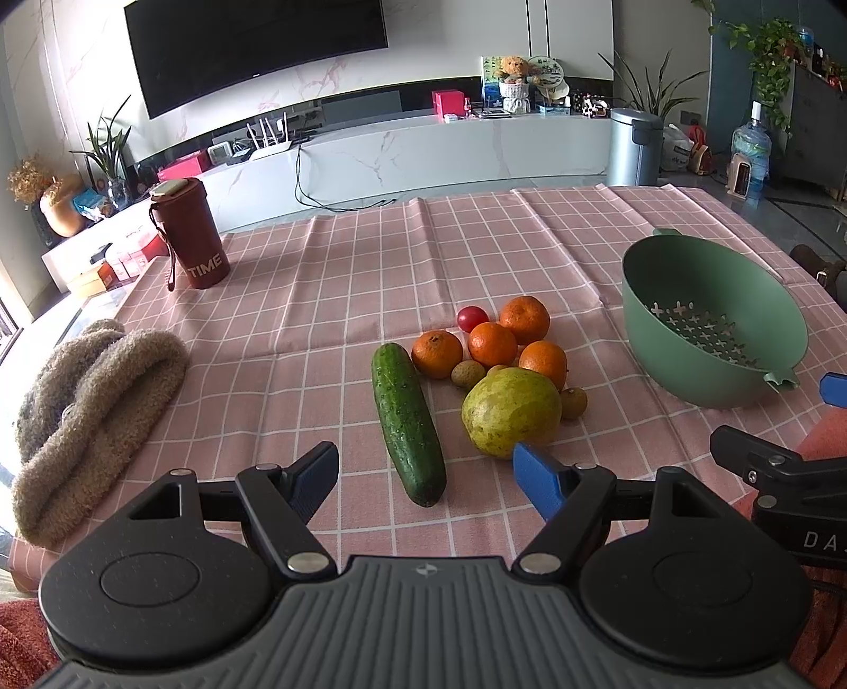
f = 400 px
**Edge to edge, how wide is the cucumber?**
about 3.6 cm

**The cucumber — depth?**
about 26.3 cm

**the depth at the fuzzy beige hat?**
about 28.5 cm

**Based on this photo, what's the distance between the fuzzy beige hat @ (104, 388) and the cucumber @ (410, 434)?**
about 29.8 cm

